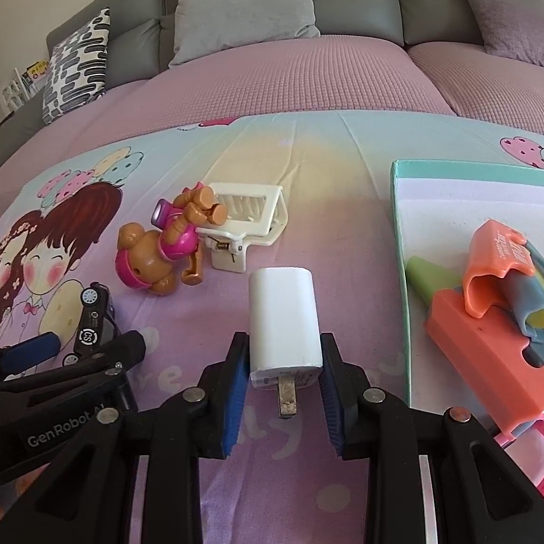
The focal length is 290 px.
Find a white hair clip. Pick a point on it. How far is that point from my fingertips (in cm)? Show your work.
Where the fingertips would meet: at (282, 345), depth ≈ 12.9 cm
White hair clip: at (244, 220), depth ≈ 16.6 cm
Forward = object depth − fingertip depth = 16.6 − 12.9 = 3.7 cm
Right of the fingertips ≈ -2.1 cm
Down from the fingertips ≈ -6.2 cm
Straight-line distance = √(forward² + right² + down²) = √(3.7² + (-2.1)² + (-6.2)²) = 7.5 cm
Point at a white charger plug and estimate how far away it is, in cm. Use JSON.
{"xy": [284, 323], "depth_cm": 10.3}
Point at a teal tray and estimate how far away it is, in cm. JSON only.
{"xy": [400, 234], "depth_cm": 12.4}
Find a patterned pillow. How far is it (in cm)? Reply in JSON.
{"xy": [80, 65], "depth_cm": 63.7}
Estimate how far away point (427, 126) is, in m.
0.23
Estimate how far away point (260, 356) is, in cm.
9.8
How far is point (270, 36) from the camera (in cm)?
53.7
